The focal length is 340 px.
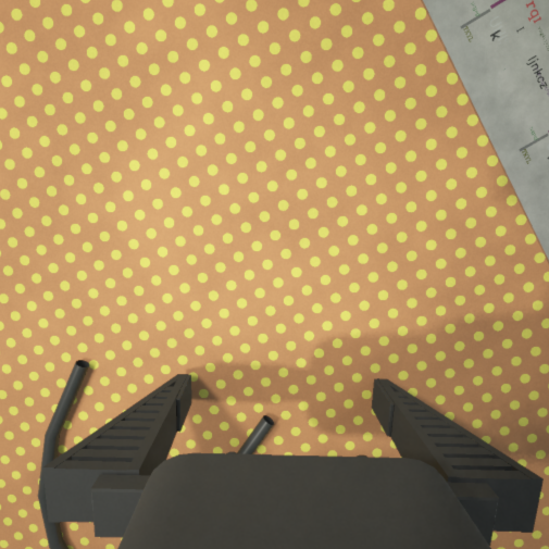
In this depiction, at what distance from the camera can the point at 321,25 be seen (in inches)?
5.58

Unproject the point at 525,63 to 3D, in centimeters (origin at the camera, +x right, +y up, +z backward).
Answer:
(62.6, 52.8, -87.9)

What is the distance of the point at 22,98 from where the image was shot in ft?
0.476

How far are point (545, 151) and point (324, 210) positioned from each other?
1.052m

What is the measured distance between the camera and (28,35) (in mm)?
142

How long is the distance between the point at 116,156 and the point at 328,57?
9.9 centimetres

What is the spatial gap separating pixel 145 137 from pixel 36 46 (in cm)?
5.8

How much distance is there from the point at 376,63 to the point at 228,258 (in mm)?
102

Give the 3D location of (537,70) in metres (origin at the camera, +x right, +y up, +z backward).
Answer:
(0.656, 0.512, -0.881)

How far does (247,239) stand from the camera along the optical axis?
0.153 m

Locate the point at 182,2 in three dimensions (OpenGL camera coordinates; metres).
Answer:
(-0.038, 0.111, -0.140)

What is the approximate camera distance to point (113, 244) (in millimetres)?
153

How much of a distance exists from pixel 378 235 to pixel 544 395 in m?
0.107

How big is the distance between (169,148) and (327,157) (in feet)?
0.224

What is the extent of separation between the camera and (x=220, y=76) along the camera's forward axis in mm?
144

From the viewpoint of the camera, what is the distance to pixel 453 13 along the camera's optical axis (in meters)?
0.864

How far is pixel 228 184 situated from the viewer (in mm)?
150

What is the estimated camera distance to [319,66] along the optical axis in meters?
0.144
